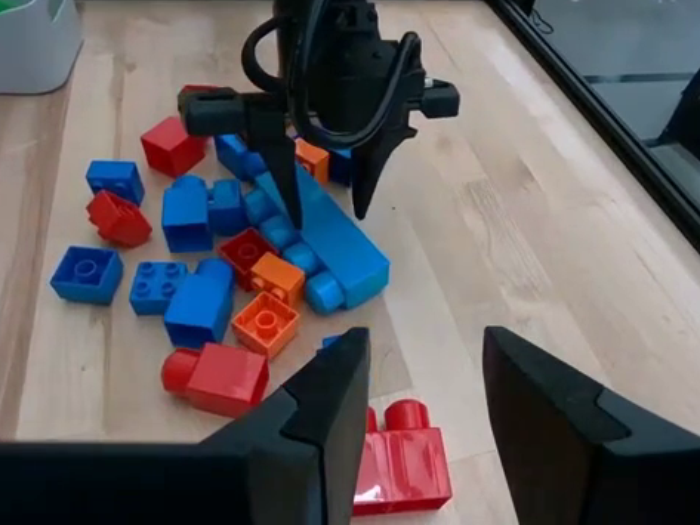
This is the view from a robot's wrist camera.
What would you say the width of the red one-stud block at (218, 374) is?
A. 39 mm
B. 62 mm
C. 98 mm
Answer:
A
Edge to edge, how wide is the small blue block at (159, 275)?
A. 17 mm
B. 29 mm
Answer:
B
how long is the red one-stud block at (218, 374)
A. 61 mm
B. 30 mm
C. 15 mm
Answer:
A
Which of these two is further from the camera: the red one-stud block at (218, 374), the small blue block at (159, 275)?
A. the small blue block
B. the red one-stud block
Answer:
A
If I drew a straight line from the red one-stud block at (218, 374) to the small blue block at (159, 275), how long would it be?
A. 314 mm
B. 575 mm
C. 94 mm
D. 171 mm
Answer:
C
